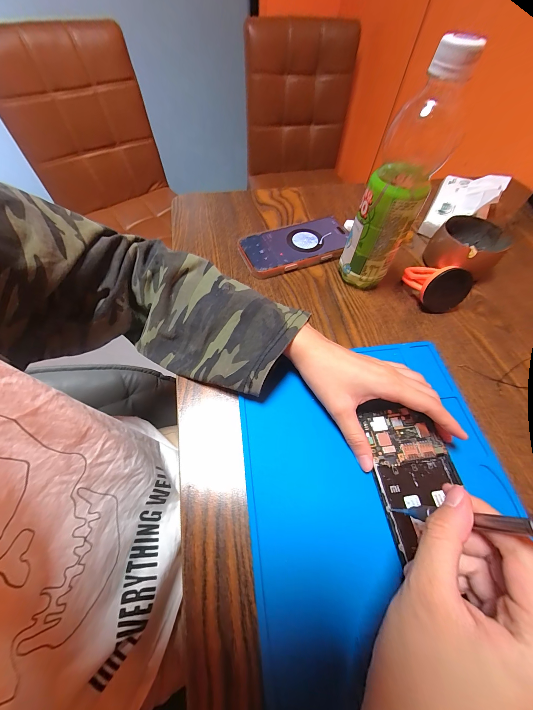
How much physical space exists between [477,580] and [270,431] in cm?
16.1

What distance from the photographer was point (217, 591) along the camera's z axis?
0.180m

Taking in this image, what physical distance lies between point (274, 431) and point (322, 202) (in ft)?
1.455

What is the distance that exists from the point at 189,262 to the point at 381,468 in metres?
0.274

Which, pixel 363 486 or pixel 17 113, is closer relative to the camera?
pixel 363 486

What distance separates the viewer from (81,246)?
23.5 cm

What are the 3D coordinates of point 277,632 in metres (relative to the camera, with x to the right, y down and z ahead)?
(0.008, 0.186, 0.169)

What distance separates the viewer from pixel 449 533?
0.443 feet

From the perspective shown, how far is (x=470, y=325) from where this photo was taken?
31.7 cm

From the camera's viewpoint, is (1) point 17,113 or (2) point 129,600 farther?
(1) point 17,113

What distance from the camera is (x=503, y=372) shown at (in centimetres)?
28.4

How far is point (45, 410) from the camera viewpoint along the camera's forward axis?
22.0 centimetres

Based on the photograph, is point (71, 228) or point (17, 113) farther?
point (17, 113)

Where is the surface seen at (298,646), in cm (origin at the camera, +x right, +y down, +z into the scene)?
(2.1, 19.1, 16.5)

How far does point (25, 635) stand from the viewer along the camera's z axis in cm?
22.2

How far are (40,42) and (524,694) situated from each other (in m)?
1.258

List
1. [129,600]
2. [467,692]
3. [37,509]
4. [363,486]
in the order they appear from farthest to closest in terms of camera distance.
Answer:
[129,600] > [37,509] > [363,486] > [467,692]

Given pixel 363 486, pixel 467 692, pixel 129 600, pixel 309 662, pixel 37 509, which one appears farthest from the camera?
pixel 129 600

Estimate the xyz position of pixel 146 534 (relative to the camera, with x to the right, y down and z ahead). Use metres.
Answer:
(-0.159, 0.239, 0.337)

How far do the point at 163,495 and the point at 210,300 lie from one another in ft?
0.953

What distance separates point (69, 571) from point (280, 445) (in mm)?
255

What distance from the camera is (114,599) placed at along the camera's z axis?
286 mm

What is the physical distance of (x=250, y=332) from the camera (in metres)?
0.239
